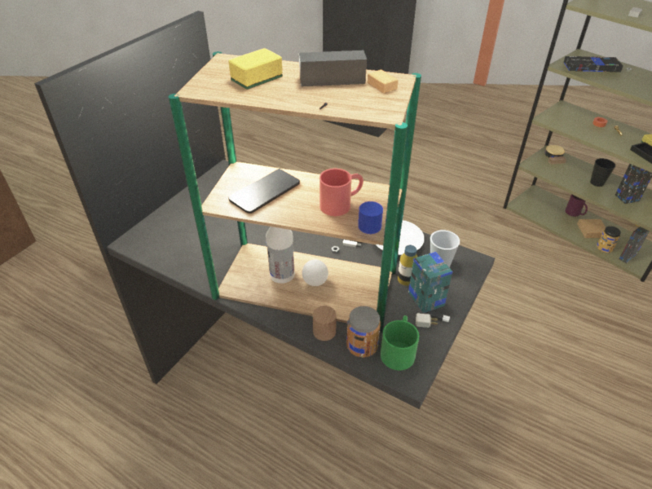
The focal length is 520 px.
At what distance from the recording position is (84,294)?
2.216 metres

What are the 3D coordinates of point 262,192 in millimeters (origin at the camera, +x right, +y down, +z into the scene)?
(-142, -115, 1164)

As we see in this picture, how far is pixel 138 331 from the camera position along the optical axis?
66.84 inches

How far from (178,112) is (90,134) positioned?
43.7 cm

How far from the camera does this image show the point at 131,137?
1.391m

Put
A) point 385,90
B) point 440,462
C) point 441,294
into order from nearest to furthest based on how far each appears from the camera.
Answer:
point 385,90
point 441,294
point 440,462

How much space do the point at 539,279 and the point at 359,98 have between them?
165.3 centimetres

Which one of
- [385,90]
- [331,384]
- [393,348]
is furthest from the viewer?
[331,384]

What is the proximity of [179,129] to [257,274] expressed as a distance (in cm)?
48.5

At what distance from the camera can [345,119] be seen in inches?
35.16

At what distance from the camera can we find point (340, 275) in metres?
1.356

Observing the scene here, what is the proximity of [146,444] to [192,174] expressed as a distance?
109.4 cm

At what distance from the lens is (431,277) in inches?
47.10

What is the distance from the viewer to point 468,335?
2059mm

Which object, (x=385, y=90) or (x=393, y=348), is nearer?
(x=385, y=90)

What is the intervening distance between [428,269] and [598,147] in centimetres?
136.1

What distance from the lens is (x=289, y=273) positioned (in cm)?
132.4

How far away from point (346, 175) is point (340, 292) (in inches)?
13.21

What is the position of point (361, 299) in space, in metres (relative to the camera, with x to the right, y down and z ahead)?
(0.088, 0.136, 1.296)

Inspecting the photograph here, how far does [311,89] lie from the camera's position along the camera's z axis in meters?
0.970

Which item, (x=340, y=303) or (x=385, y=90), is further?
(x=340, y=303)

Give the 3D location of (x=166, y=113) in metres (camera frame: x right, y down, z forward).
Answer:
(-0.447, -0.367, 1.471)

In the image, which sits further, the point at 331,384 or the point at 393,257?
the point at 331,384
